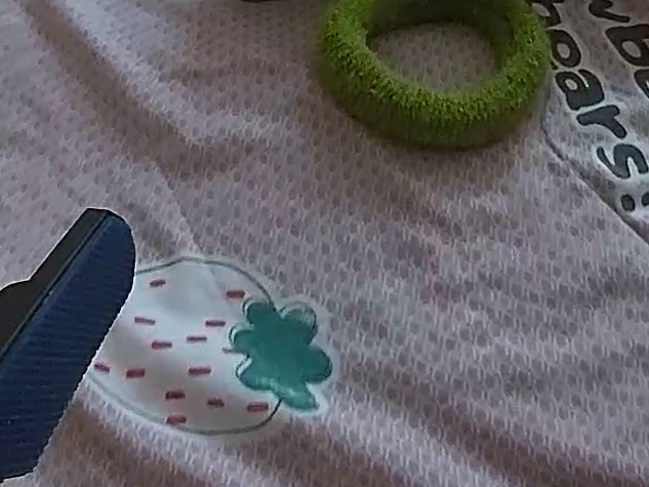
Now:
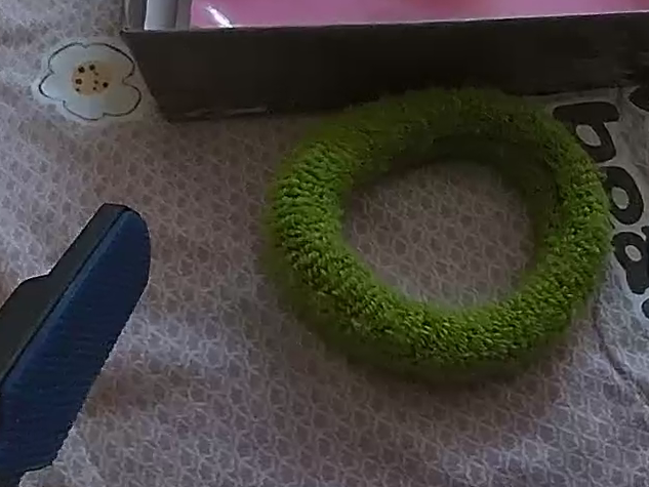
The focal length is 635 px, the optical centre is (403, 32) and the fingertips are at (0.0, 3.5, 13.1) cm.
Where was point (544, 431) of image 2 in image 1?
[503, 188]
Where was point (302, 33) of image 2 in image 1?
out of view
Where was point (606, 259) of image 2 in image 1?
[548, 81]
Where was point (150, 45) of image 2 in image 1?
out of view
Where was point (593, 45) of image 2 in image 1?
out of view
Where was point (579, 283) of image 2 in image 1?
[524, 82]
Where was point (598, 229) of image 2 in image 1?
[538, 52]
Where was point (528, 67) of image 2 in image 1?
out of view
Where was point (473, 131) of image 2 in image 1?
out of view
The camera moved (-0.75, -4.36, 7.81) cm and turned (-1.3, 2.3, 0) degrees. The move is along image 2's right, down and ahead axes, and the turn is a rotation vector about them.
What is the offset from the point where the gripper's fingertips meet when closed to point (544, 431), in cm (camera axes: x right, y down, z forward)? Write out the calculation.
Match in image 1: (503, 188)
Lens distortion: too large to triangulate
Estimated depth ≈ 11.7 cm
Right of the camera ≈ 3.1 cm
Down from the camera ≈ 8.8 cm
Offset = (right, down, depth) - fingertips = (3.1, 8.8, 11.7) - (0.0, 3.5, 13.1) = (3.1, 5.3, -1.4) cm
Between the fingers? no
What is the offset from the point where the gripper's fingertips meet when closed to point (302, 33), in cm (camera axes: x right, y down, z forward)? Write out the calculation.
Match in image 1: out of view, so can't triangulate
Estimated depth ≈ 14.5 cm
Right of the camera = (x - centre x) · depth / focal length = (302 - 403) · 14.5 / 635 = -2.3 cm
Down from the camera = (y - centre y) · depth / focal length = (33 - 32) · 14.5 / 635 = 0.0 cm
Offset = (right, down, depth) - fingertips = (-2.3, 0.0, 14.5) - (0.0, 3.5, 13.1) = (-2.3, -3.5, 1.4) cm
Between the fingers? no
